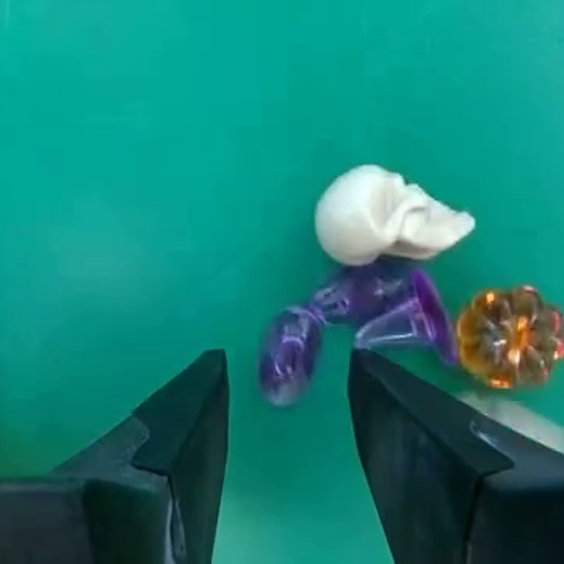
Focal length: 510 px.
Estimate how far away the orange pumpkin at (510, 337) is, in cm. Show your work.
Physical span ≈ 2.3 cm
Endpoints: (503, 288), (518, 388)
Span in pixels = √((518 - 503)² + (388 - 288)²) = 101 px
Depth = focal length × physical span / span in pixels = 510 × 2.3 / 101 = 11.6 cm
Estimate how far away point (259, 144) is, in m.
0.12
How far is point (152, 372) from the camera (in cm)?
12.2
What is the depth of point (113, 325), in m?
0.12
